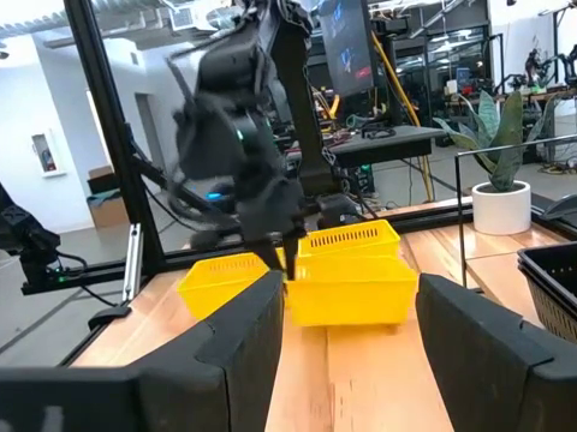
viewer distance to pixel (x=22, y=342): 2.5 m
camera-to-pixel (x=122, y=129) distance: 0.8 m
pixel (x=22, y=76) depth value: 4.6 m
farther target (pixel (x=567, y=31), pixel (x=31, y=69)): pixel (x=31, y=69)
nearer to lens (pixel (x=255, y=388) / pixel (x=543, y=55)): pixel (x=255, y=388)
